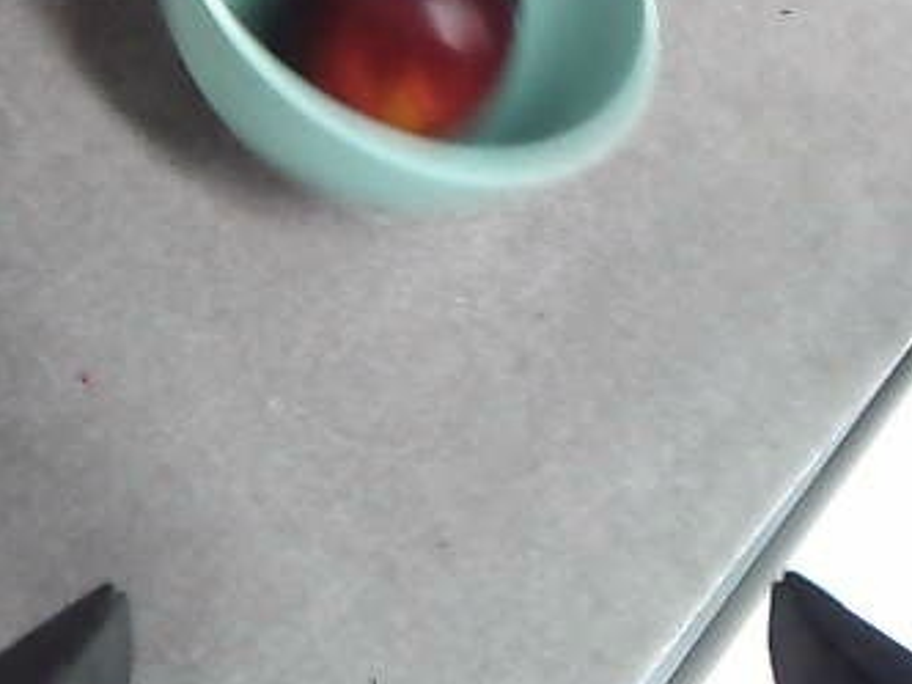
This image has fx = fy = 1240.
Query: The plum at (405, 12): how far above or below the gripper axis, as the wrist camera sees it? [cm] A rough figure will do.
Result: 4 up
Query: Can you confirm the jaws are lined up with the bowl at (243, 42) to within 4 centimetres? Reply YES or NO.
Result: NO.
Query: Would you say the plum at (405, 12) is left or right of the gripper?
Result: left
Query: would 10 centimetres of forward travel leave the gripper short of the bowl at (243, 42)
Reply YES or NO.
Result: YES.
